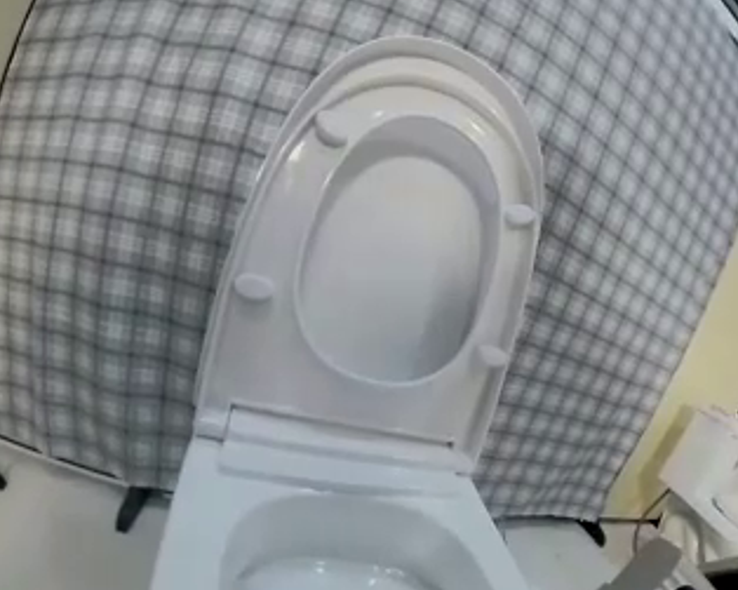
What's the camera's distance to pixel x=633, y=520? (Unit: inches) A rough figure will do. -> 40 inches, roughly.
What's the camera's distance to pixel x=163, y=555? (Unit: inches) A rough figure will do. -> 8 inches, roughly.
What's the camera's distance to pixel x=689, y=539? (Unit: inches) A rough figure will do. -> 28 inches, roughly.
